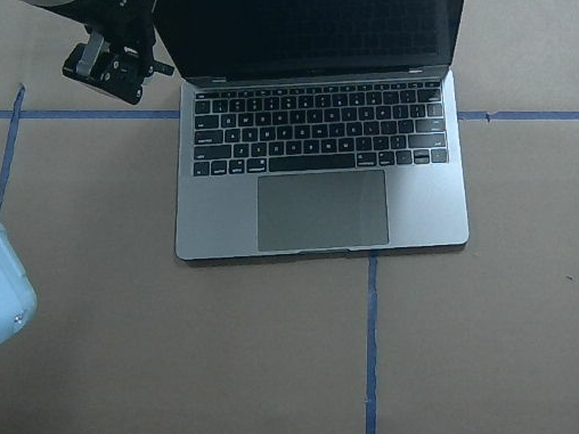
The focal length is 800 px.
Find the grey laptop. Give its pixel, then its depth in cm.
(314, 107), 89.3 cm
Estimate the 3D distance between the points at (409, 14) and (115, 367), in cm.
50.5
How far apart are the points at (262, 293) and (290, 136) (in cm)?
17.9
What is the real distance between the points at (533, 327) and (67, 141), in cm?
54.6
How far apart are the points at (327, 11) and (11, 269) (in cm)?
63.2
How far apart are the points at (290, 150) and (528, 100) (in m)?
0.274
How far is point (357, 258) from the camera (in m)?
0.832
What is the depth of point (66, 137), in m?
0.886
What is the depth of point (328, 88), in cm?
89.7
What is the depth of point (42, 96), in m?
0.899
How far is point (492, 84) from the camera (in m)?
0.914
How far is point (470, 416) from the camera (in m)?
0.783
